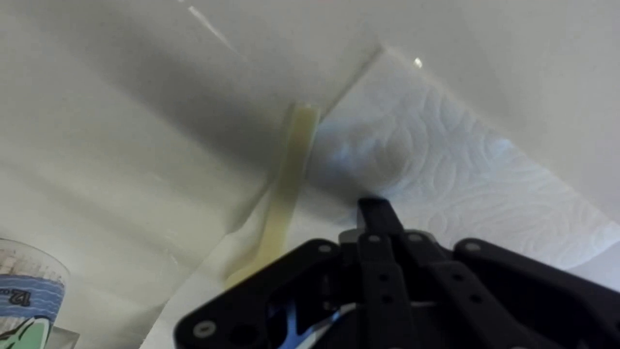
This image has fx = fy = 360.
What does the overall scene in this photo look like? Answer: A black gripper reaches in from the bottom edge over a glossy white surface. A textured white sheet resembling a paper towel lies there with a long, thin, pale item across its edge. Part of a cup-like object with a printed design shows in the lower left corner.
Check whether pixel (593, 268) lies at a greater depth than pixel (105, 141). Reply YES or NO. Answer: YES.
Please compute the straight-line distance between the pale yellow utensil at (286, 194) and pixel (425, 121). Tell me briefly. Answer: Roughly 2.7 in in a straight line.
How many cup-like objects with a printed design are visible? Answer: There is one cup-like object with a printed design.
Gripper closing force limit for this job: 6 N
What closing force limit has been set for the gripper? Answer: The gripper's closing force limit is 6 N.
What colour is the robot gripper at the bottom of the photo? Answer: The gripper is black.
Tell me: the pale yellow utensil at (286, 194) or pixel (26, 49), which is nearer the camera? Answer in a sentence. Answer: I'd say pixel (26, 49).
